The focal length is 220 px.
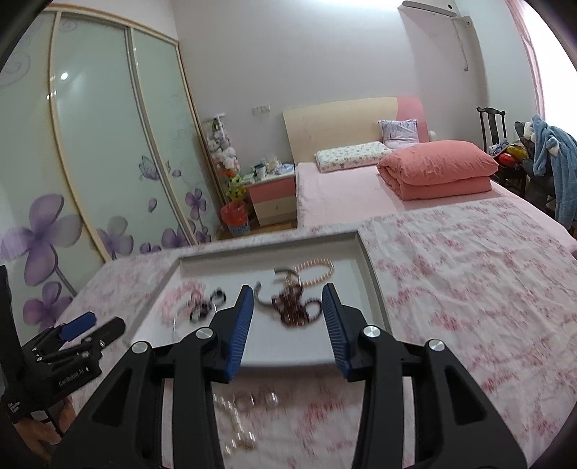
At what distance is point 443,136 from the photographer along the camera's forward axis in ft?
6.280

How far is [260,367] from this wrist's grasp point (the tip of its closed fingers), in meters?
0.097

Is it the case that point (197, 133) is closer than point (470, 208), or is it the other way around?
point (470, 208)

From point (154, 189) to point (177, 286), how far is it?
131.1 cm

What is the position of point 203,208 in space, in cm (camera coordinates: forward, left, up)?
(200.3, 79.8, 24.7)

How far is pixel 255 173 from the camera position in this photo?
83.81 inches

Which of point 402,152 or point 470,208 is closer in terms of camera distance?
point 470,208

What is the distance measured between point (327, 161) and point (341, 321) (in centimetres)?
180.3

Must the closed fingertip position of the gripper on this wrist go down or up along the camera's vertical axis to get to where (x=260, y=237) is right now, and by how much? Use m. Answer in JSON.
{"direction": "up", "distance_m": 0.030}

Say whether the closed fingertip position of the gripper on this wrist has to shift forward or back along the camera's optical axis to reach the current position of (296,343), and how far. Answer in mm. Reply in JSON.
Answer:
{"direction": "forward", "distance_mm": 93}

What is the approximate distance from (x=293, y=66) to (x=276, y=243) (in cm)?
216.0

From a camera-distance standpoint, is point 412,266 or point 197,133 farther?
point 197,133

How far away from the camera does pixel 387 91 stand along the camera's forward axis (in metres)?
1.773

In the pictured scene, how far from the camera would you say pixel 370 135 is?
1.961 metres

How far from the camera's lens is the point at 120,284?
0.416m

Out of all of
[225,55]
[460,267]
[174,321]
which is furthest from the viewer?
[225,55]

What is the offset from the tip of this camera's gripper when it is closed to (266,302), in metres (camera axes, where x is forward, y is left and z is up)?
(0.158, 0.030, -0.054)

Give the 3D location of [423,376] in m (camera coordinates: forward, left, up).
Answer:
(0.055, -0.048, -0.050)

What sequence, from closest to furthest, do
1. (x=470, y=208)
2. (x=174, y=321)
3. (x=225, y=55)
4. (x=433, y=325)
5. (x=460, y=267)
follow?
(x=433, y=325) → (x=460, y=267) → (x=174, y=321) → (x=470, y=208) → (x=225, y=55)

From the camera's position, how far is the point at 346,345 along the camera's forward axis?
0.243ft

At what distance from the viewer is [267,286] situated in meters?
0.315

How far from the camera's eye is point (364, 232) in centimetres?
38.3

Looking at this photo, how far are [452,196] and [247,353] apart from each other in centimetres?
127.9

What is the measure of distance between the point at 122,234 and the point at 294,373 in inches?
49.90

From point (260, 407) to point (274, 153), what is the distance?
7.396 feet

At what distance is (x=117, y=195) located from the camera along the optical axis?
0.997m

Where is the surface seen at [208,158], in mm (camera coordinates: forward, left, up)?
(2212, 861, 826)
